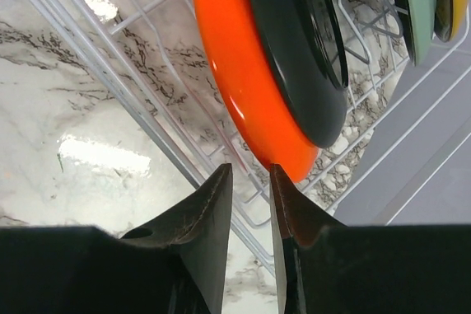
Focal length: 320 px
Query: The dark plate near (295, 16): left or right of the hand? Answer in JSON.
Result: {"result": "right"}
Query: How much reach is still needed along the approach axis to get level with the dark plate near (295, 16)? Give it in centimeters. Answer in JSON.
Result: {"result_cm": 5.9}
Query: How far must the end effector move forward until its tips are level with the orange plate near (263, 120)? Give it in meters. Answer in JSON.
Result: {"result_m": 0.016}
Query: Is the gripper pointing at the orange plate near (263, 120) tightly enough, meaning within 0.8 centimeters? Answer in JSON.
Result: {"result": false}
